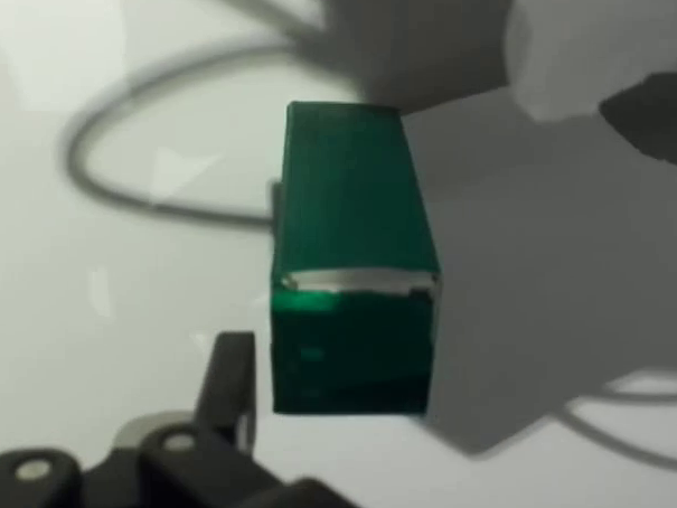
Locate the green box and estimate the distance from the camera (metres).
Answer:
(354, 201), 0.189 metres

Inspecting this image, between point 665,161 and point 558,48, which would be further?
point 665,161

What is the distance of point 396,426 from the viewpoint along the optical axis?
0.326 m

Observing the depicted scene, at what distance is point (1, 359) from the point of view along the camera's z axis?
30.6 cm

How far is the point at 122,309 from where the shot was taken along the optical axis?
29.7 centimetres

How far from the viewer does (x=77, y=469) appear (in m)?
0.108

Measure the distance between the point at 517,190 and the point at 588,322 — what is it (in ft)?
0.205

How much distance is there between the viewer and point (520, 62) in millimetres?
112

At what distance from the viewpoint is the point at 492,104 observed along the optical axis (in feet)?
0.857

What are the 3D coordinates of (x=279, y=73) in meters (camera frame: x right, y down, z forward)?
(-0.018, -0.056, 0.255)

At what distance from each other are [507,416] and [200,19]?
0.189 meters

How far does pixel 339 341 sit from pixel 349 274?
1.4cm

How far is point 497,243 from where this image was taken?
0.285 meters

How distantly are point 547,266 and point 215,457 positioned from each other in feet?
0.661

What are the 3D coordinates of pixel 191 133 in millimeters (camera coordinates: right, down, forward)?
(-47, -39, 263)

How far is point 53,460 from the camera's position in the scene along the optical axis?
109mm

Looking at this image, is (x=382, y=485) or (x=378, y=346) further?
(x=382, y=485)
